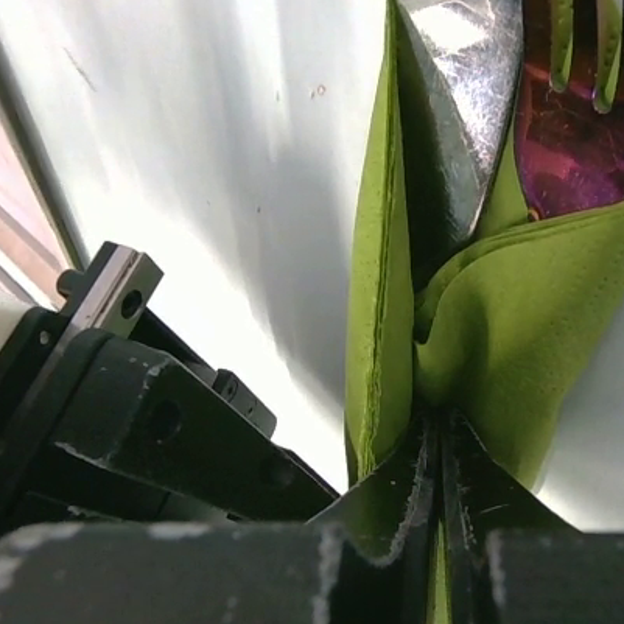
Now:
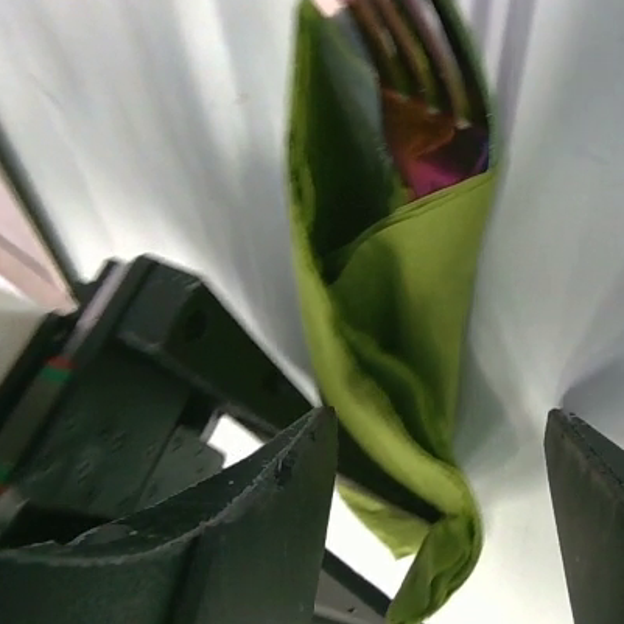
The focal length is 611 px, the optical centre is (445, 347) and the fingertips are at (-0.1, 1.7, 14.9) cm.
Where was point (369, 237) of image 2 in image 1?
[464, 261]
